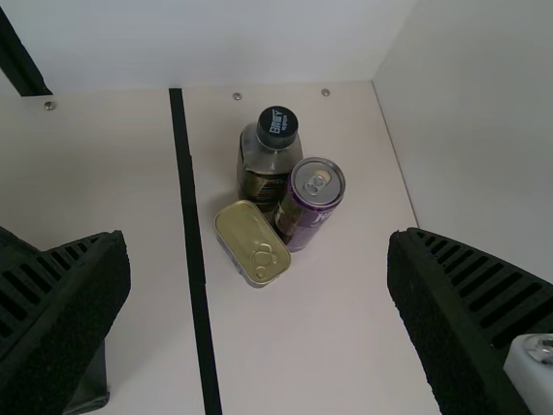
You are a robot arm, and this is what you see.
How far off is the upright purple metal can seen at (x=309, y=211) from whoever took this picture? Reply in plain English.
About 36.8 cm from the camera.
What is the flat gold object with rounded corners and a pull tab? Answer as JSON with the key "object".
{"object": "tin"}
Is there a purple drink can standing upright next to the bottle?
Yes, there is.
Figure out whether the surface at (x=547, y=247) or the surface at (x=177, y=119) is nearer the camera. Reply in plain English.
The surface at (x=547, y=247).
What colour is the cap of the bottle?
The bottle's cap is black.
Estimate the distance from the camera to the long black strip seen at (x=193, y=256). Reply in plain English.
Depth: 47.3 cm.
